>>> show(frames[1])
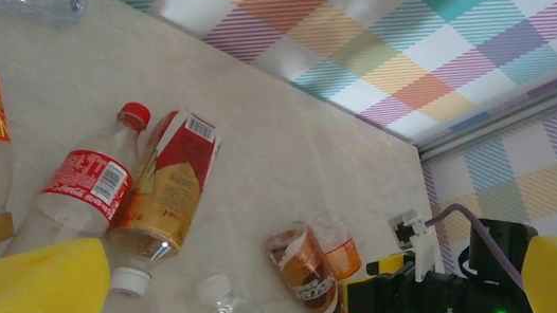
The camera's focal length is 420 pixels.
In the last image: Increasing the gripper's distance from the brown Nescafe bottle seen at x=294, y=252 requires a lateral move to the right.
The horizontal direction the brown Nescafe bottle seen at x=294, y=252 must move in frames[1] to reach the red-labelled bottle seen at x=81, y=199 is left.
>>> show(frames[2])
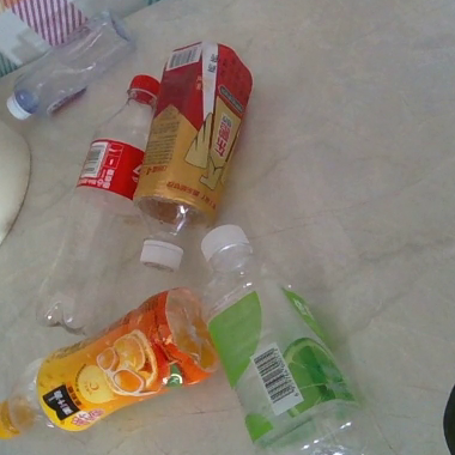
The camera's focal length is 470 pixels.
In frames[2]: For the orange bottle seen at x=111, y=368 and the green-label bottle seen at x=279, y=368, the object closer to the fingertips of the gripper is the green-label bottle.
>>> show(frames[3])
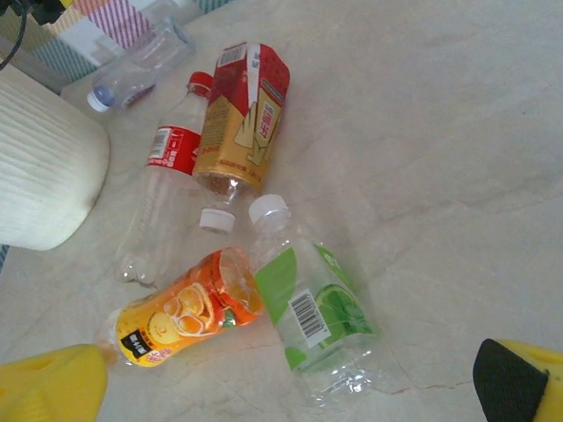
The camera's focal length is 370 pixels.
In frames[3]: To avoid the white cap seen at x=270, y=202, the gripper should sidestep right.
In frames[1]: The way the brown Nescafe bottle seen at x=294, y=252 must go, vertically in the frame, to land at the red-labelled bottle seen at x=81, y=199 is up.
